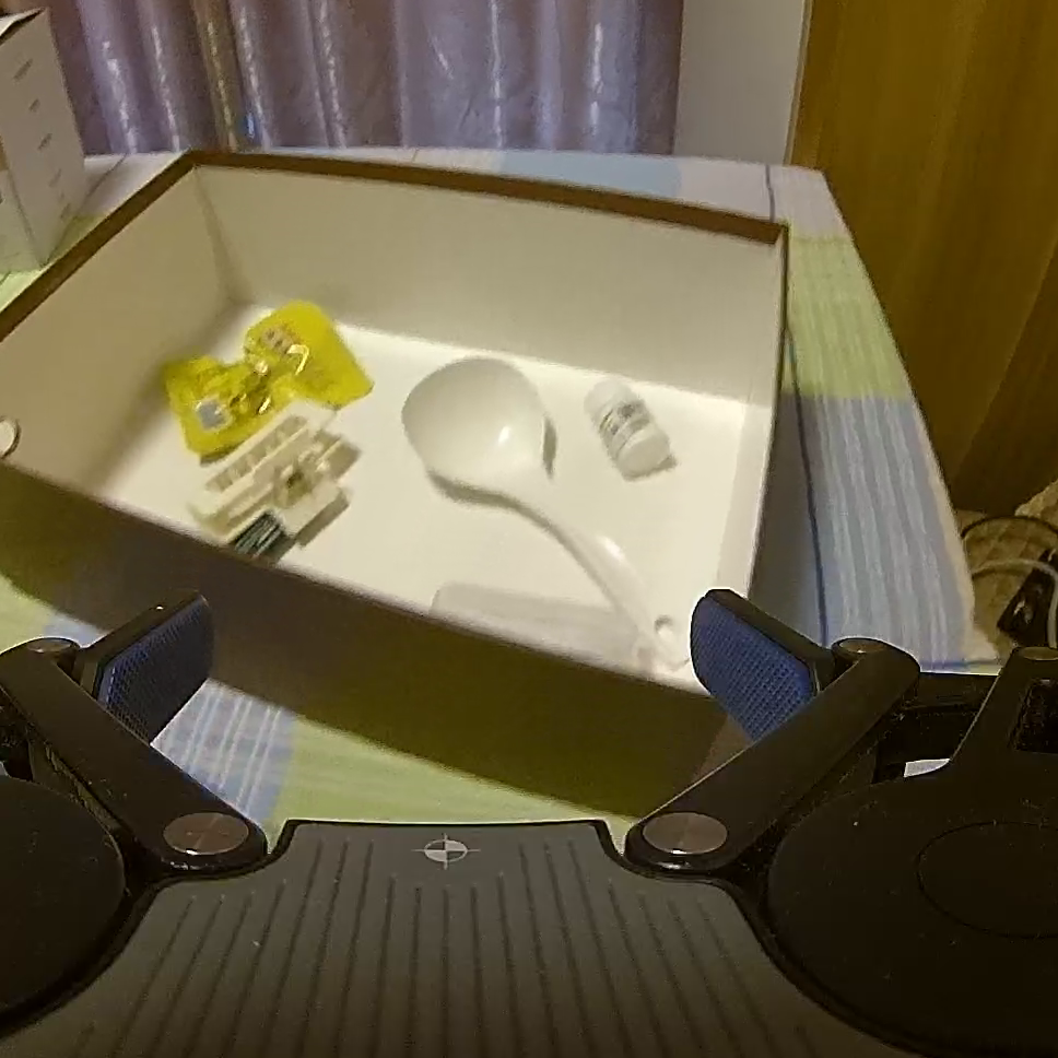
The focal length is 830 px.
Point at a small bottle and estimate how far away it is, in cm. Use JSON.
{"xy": [637, 447], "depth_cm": 38.3}
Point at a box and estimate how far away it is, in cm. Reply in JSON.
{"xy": [48, 432], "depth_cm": 38.2}
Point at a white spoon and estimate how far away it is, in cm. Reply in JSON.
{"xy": [473, 418], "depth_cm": 41.0}
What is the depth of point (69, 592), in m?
0.336
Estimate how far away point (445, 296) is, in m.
0.455
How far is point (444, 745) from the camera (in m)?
0.285
